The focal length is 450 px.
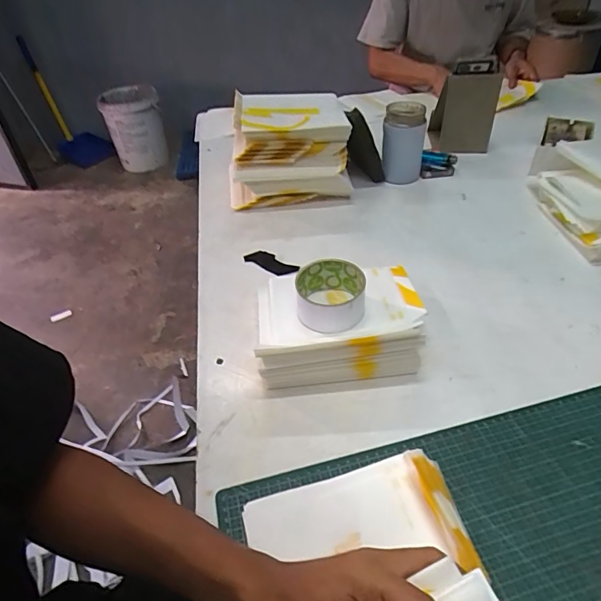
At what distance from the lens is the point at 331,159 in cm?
81.6

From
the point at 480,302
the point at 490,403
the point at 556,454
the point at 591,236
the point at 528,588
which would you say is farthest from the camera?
the point at 591,236

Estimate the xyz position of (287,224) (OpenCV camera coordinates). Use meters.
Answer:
(-0.023, -0.137, 0.813)

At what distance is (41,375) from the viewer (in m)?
0.426

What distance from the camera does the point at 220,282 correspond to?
0.675 m

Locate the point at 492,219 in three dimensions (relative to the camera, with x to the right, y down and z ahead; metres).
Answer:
(0.326, -0.137, 0.759)

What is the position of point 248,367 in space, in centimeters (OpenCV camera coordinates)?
(-6.2, 8.1, 54.1)

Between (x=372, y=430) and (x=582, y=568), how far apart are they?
0.663 feet

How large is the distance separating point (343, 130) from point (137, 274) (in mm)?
1448

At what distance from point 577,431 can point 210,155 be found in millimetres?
1009

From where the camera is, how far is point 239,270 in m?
0.697

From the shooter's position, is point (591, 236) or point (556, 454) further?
point (591, 236)

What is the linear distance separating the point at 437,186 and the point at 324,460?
627 millimetres

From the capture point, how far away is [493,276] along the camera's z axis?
0.642 metres

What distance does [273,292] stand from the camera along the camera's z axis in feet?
1.934

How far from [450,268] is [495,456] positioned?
30.9cm

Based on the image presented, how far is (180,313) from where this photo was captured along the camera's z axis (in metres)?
1.685

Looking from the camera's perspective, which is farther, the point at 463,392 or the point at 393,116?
the point at 393,116

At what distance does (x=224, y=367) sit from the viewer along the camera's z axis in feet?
1.791

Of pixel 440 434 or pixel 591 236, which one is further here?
pixel 591 236

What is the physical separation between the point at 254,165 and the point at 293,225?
0.135 metres

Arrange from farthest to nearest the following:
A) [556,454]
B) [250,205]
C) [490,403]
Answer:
[250,205]
[490,403]
[556,454]

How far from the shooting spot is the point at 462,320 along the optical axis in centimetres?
59.1
